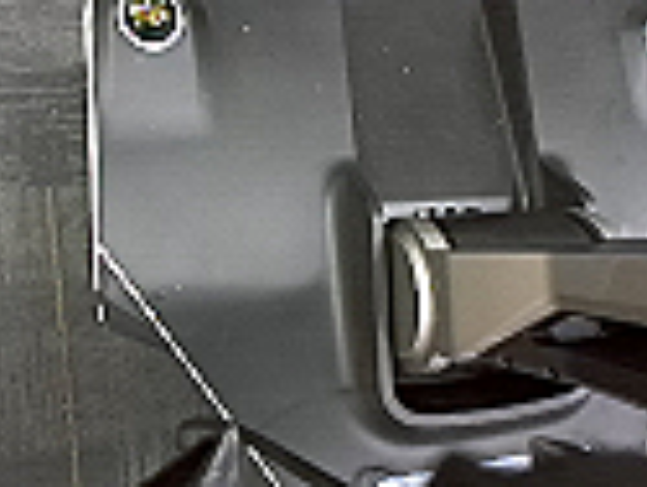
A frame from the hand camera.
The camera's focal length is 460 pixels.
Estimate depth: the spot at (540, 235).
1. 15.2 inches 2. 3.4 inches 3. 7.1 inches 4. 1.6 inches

1.

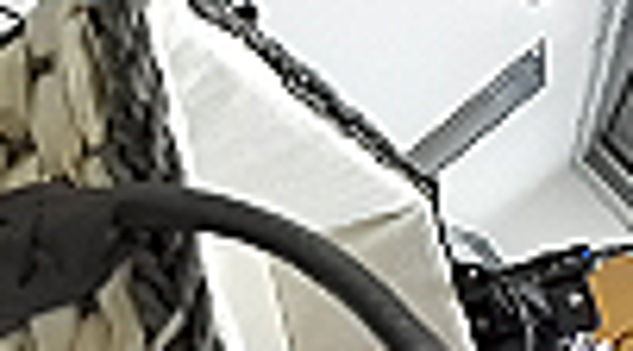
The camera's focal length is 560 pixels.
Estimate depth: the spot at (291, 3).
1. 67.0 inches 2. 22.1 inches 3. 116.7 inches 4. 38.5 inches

4.

